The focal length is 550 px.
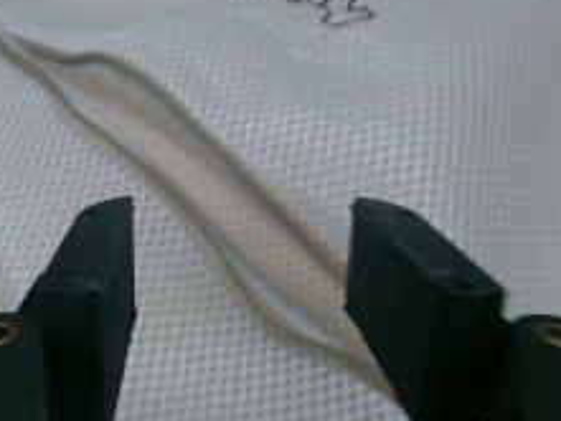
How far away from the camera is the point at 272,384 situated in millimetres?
178

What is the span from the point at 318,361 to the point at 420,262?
10.9cm

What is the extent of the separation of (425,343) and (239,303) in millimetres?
113

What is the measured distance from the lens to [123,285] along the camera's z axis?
0.271ft

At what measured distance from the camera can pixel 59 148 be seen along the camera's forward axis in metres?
0.20

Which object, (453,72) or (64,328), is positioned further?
(453,72)

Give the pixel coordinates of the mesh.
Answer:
[483, 92]

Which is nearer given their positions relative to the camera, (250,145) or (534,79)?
(250,145)

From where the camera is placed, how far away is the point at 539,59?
0.737ft

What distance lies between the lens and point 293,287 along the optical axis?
7.38 inches

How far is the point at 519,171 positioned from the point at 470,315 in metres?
0.15

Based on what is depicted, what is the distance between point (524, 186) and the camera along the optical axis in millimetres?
207

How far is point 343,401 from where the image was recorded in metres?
0.18

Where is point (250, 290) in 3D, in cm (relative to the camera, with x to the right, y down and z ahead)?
(-1.1, 2.7, 18.7)

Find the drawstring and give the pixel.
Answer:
[166,155]

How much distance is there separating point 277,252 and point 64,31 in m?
0.15

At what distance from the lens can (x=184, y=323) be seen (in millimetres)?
181

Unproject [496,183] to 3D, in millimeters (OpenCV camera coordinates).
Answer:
(72, -9, 199)

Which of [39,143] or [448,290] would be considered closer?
[448,290]
